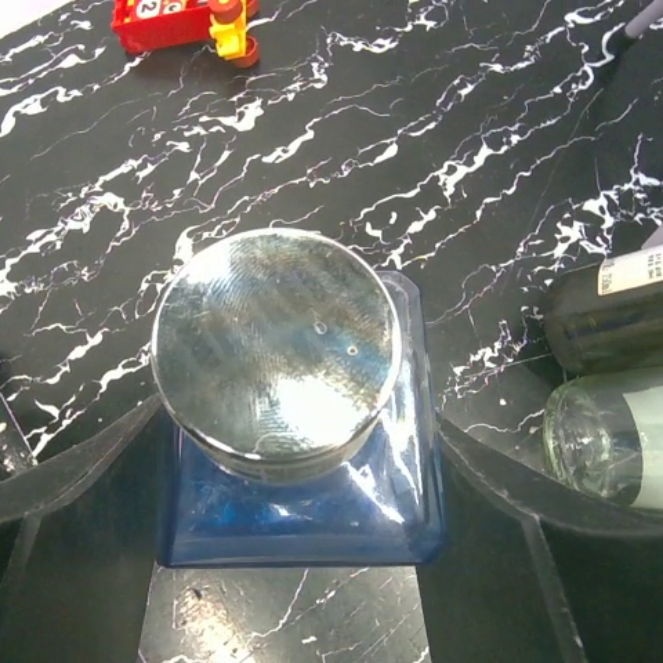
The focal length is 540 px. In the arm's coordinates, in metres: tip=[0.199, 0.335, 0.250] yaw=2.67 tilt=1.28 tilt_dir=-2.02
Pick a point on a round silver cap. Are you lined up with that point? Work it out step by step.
Round silver cap: pixel (278, 337)
Going straight down, the gripper lands at: (286, 409)
Gap right in the image ≈ 0.002 m
Gap up in the image ≈ -0.002 m
Image right, in the arm's axes = (cos(yaw), sin(yaw)) = (cos(2.67), sin(2.67)) = (-0.891, 0.454)
Image up, in the arm's axes = (-sin(yaw), cos(yaw)) = (-0.454, -0.891)
Move = gap right · image right + gap up · image up = 0.002 · (-0.891, 0.454) + (-0.002) · (-0.454, -0.891) = (-0.001, 0.003) m
New position = tip + move = (0.199, 0.335) + (-0.001, 0.003) = (0.198, 0.338) m
Distance to move = √((-0.001)² + 0.003²) = 0.003 m
Lined up (within 0.02 m)? 0.003 < 0.02, so yes
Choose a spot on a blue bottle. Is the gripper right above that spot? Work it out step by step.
Blue bottle: pixel (305, 455)
Going straight down, the gripper lands at: (286, 409)
Gap right in the image ≈ 0.007 m
Gap up in the image ≈ -0.023 m
Image right, in the arm's axes = (cos(yaw), sin(yaw)) = (cos(2.67), sin(2.67)) = (-0.891, 0.454)
Image up, in the arm's axes = (-sin(yaw), cos(yaw)) = (-0.454, -0.891)
Move = gap right · image right + gap up · image up = 0.007 · (-0.891, 0.454) + (-0.023) · (-0.454, -0.891) = (0.004, 0.024) m
New position = tip + move = (0.199, 0.335) + (0.004, 0.024) = (0.203, 0.359) m
Distance to move = √(0.004² + 0.024²) = 0.024 m
Lined up (within 0.02 m)? 0.024 ≥ 0.02, so no
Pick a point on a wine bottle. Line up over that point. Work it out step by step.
Wine bottle: pixel (652, 307)
Going straight down, the gripper lands at: (286, 409)
Gap right in the image ≈ 0.196 m
Gap up in the image ≈ 0.095 m
Image right, in the arm's axes = (cos(yaw), sin(yaw)) = (cos(2.67), sin(2.67)) = (-0.891, 0.454)
Image up, in the arm's axes = (-sin(yaw), cos(yaw)) = (-0.454, -0.891)
Move = gap right · image right + gap up · image up = 0.196 · (-0.891, 0.454) + 0.095 · (-0.454, -0.891) = (-0.218, 0.004) m
New position = tip + move = (0.199, 0.335) + (-0.218, 0.004) = (-0.019, 0.339) m
Distance to move = √((-0.218)² + 0.004²) = 0.218 m
Already lined up (within 0.02 m)? 0.218 ≥ 0.02, so no
